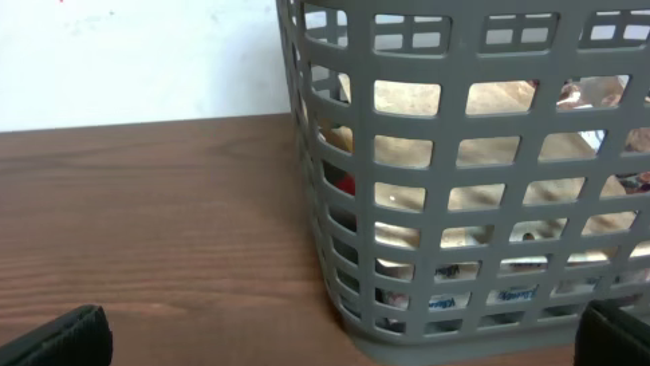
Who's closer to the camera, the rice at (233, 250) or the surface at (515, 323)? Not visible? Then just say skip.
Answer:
skip
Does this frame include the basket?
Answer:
yes
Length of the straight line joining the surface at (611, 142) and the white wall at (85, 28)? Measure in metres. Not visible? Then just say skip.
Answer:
Somewhere around 0.569 m.
